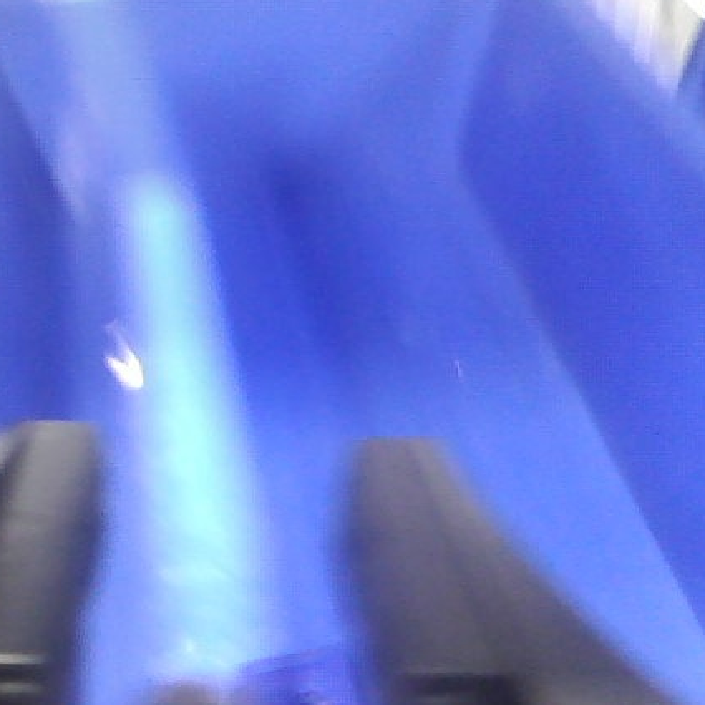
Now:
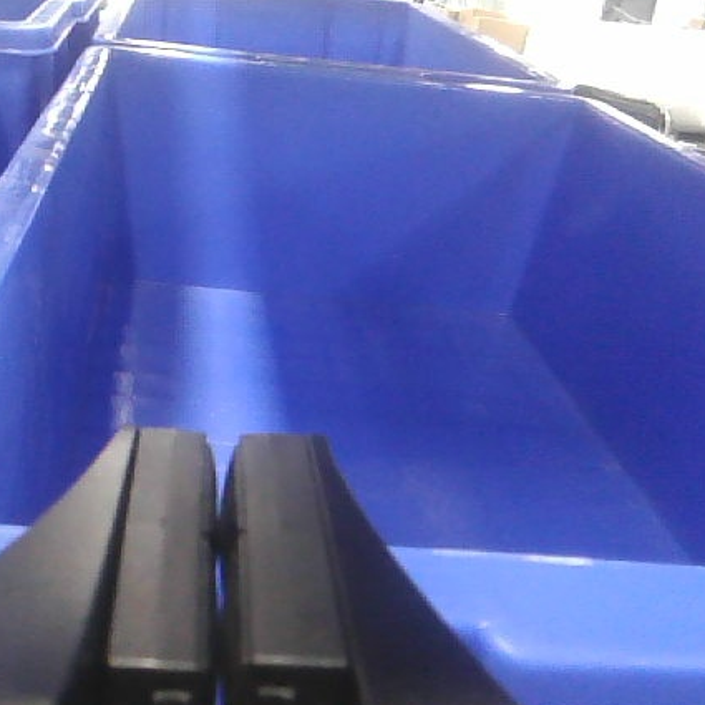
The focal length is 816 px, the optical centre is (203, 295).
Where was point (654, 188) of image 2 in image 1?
[589, 86]
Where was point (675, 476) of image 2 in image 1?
[605, 388]
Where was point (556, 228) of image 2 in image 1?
[494, 89]
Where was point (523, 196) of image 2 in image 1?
[458, 53]
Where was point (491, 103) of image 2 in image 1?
out of view
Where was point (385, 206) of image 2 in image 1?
[313, 91]
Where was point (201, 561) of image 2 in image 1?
on the gripper
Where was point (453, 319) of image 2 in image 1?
[397, 186]
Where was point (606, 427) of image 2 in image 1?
[545, 316]
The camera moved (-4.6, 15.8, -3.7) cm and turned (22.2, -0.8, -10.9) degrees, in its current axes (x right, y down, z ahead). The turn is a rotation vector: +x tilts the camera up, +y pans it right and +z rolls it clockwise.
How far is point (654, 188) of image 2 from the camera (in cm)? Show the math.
Same point in image 1: (589, 86)
Lens distortion: small
Corrected for the turn = (589, 86) rotated by (-22.2, 0.8, 10.9) degrees = (603, 483)
Disparity in y = 483 - 188 = 295 px
Pixels from centre = 483 - 295 = 188 px
Depth = (focal length * move down - pixels from centre * move ahead) / disparity = (816 * 15.8 - 188 * (-3.7)) / 295 = (12892.8 - (-695.6)) / 295 = 13588.4 / 295 = 46.1 cm
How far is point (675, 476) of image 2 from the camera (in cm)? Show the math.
Same point in image 1: (605, 388)
Lens distortion: small
Corrected for the turn = (605, 388) rotated by (-22.2, 0.8, 10.9) degrees = (621, 836)
Disparity in y = 836 - 476 = 360 px
Pixels from centre = 836 - 295 = 541 px
Depth = (focal length * move down - pixels from centre * move ahead) / disparity = (816 * 15.8 - 541 * (-3.7)) / 360 = (12892.8 - (-2001.7)) / 360 = 14894.5 / 360 = 41.4 cm
